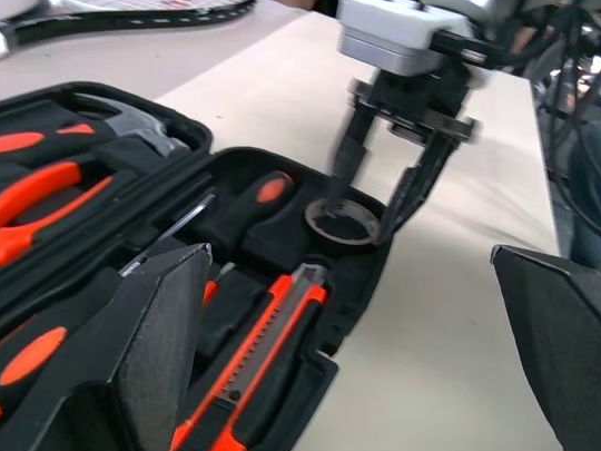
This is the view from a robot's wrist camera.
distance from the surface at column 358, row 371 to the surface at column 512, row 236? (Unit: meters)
0.191 meters.

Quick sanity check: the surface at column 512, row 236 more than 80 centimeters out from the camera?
No.

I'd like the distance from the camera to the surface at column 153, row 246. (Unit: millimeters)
247 millimeters.

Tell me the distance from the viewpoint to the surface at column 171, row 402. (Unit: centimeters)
7.7 centimeters.

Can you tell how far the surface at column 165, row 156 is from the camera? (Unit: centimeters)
31.0 centimeters.

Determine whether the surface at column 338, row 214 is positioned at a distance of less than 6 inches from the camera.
No.

